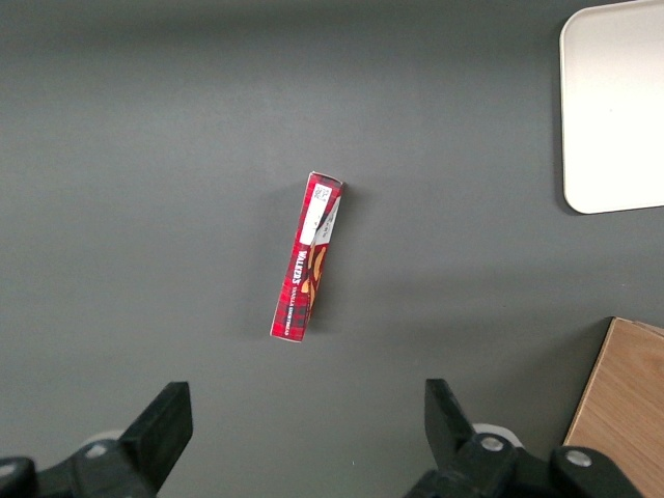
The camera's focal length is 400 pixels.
Between the tray at x=614, y=104 and the spot at pixel x=487, y=66, what's the distance? Not visible? Then just say "NOT_FOUND".
=> Approximately 0.178 metres.
At which pixel can you see the red cookie box, and how far away, in metres? Not visible? Then just say "NOT_FOUND".
=> x=307, y=258, 0.501 metres
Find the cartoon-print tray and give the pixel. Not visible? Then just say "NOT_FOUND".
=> NOT_FOUND
